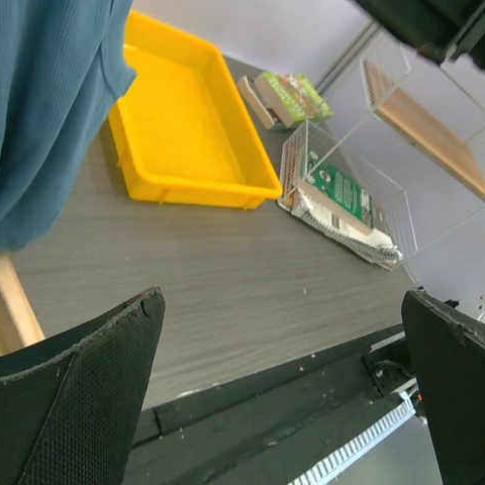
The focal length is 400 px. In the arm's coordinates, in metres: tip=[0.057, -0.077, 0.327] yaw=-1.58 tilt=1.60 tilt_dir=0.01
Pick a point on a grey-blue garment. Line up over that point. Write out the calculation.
Grey-blue garment: at (51, 71)
Going straight down, the gripper lands at: (69, 466)
Error right in the picture ≈ -0.118 m
Error up in the picture ≈ 0.120 m
Picture right, in the arm's axes = (cos(yaw), sin(yaw)) = (cos(-1.58), sin(-1.58)) = (-0.009, -1.000)
Picture up, in the arm's axes = (-sin(yaw), cos(yaw)) = (1.000, -0.009)
Move = error right × picture right + error up × picture up = -0.118 × (-0.009, -1.000) + 0.120 × (1.000, -0.009) = (0.121, 0.117) m
New position = tip + move = (0.057, -0.077) + (0.121, 0.117) = (0.178, 0.040) m
Distance to move = √(0.121² + 0.117²) = 0.168 m
Lined up before the move (within 0.02 m)? 0.168 ≥ 0.02, so no
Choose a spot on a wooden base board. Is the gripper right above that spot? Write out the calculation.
Wooden base board: at (6, 327)
Going straight down, the gripper lands at: (69, 466)
Error right in the picture ≈ -0.091 m
Error up in the picture ≈ 0.089 m
Picture right, in the arm's axes = (cos(yaw), sin(yaw)) = (cos(-1.58), sin(-1.58)) = (-0.009, -1.000)
Picture up, in the arm's axes = (-sin(yaw), cos(yaw)) = (1.000, -0.009)
Move = error right × picture right + error up × picture up = -0.091 × (-0.009, -1.000) + 0.089 × (1.000, -0.009) = (0.090, 0.090) m
New position = tip + move = (0.057, -0.077) + (0.090, 0.090) = (0.147, 0.013) m
Distance to move = √(0.090² + 0.090²) = 0.127 m
Lined up (within 0.02 m)? 0.127 ≥ 0.02, so no
